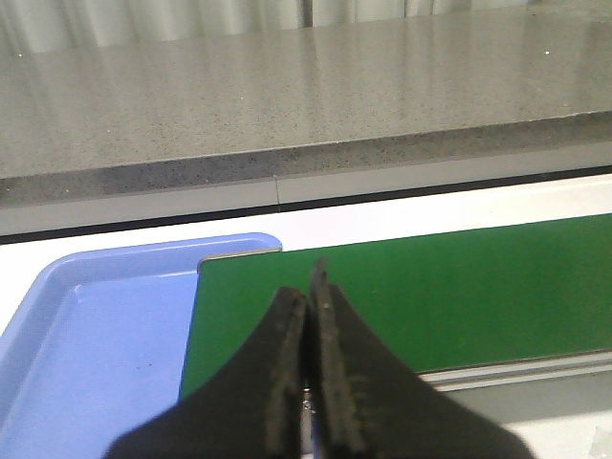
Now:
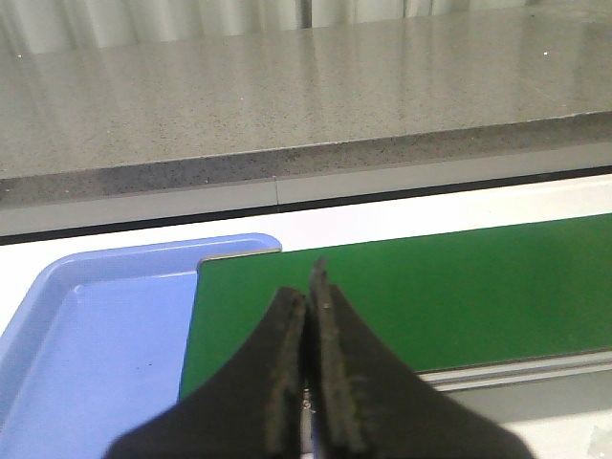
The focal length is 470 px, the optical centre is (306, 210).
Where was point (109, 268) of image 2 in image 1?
[109, 267]
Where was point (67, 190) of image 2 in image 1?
[67, 190]
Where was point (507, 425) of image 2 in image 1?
[508, 425]
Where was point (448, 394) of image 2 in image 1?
[449, 394]
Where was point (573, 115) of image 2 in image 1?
[574, 114]
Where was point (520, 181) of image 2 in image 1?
[521, 180]
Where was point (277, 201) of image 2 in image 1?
[278, 200]
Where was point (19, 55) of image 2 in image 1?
[20, 55]
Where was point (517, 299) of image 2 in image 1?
[518, 299]
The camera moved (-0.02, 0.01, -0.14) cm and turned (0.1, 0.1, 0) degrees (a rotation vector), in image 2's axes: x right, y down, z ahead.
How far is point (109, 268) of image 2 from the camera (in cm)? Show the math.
Match in image 1: (109, 267)
Lens distortion: small
Corrected for the turn = (109, 267) rotated by (-0.1, -0.1, 0) degrees = (108, 268)
Disparity in x = 108 - 109 = -1 px, too small to triangulate
Depth ≈ 51.5 cm
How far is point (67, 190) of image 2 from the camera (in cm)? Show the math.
Match in image 1: (67, 190)
Lens distortion: small
Corrected for the turn = (67, 190) rotated by (-0.1, -0.1, 0) degrees = (66, 191)
Disparity in x = 66 - 67 = -1 px, too small to triangulate
Depth ≈ 56.6 cm
